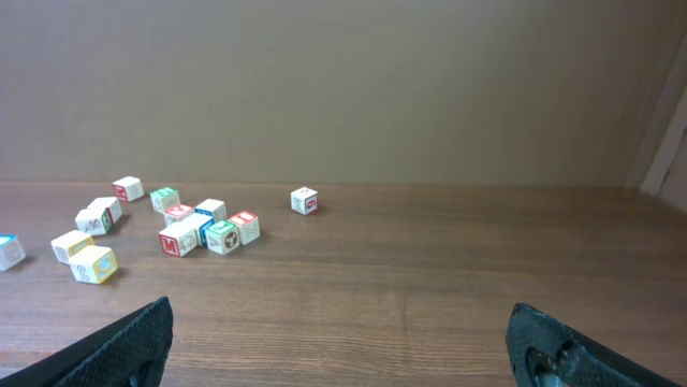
The left-right offset of the red drawing at pixel column 167, row 242 with respect to the end effector is 0.215 metres left.
From the lens, the pale wooden cube at pixel column 93, row 267 is about 0.376 metres away.
The gripper's remaining advance to be level with the red drawing at pixel column 167, row 242 is 0.290 metres.
